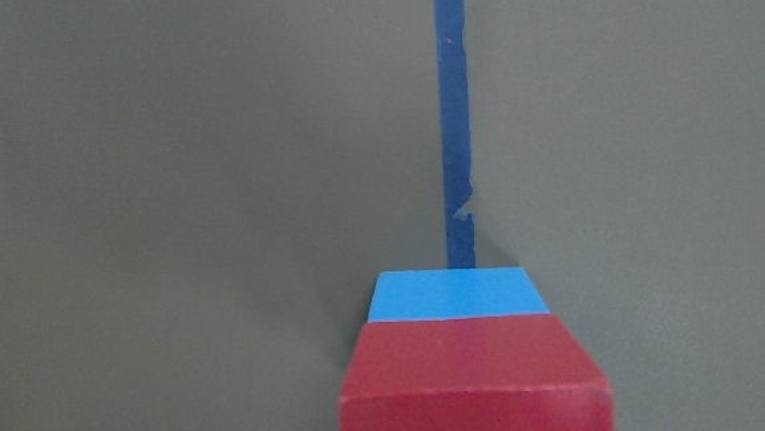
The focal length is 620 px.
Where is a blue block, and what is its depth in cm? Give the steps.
Location: (408, 295)
Edge pixels: (374, 297), (537, 291)
Size in the image = √((537 - 374)² + (297 - 291)²) = 163 px
Actual size ≈ 4.8 cm
Distance = focal length × actual size / size in the image = 620 × 4.8 / 163 = 18.3 cm
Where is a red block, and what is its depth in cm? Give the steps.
Location: (482, 393)
Edge pixels: (341, 393), (611, 393)
Size in the image = 611 - 341 = 270 px
Actual size ≈ 5.1 cm
Distance = focal length × actual size / size in the image = 620 × 5.1 / 270 = 11.7 cm
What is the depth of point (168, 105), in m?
0.207
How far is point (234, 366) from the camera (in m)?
0.215
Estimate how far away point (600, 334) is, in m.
0.216
